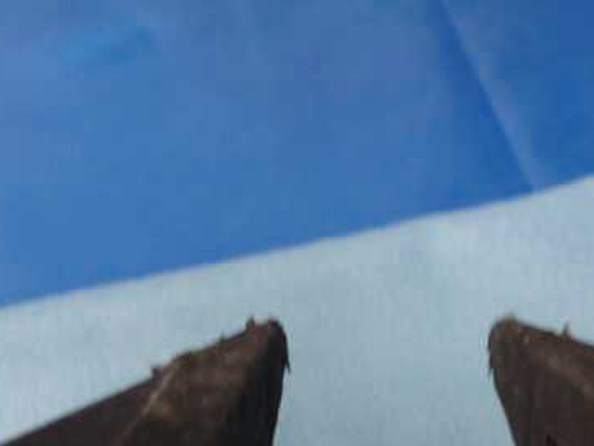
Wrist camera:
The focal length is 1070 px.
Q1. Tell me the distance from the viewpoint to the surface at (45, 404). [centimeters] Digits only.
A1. 34.6

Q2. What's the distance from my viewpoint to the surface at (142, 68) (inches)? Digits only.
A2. 17.9

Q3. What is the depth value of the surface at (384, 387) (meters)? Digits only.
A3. 0.351

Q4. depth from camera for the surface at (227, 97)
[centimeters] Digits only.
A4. 44.2

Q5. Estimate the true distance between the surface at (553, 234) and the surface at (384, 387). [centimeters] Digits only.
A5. 9.0

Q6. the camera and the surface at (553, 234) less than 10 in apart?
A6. nope

